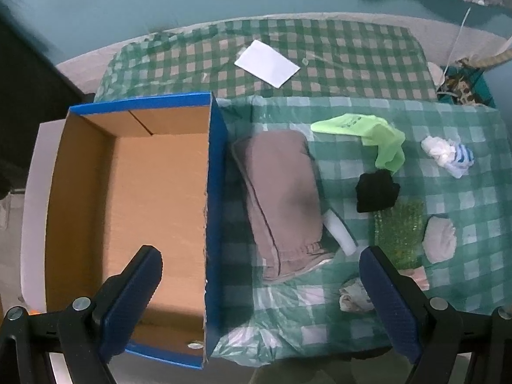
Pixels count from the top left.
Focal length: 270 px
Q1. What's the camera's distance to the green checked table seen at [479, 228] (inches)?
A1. roughly 12.8 in

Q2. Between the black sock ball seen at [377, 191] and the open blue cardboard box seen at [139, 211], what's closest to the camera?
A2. the black sock ball

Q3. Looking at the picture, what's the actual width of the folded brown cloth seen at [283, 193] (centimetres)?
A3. roughly 9.1 cm

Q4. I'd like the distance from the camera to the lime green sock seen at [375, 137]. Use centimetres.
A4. roughly 35.3 cm

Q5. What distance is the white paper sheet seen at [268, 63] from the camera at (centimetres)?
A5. roughly 78.7 cm

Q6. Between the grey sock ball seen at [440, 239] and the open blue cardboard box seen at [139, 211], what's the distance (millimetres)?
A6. roughly 434 mm

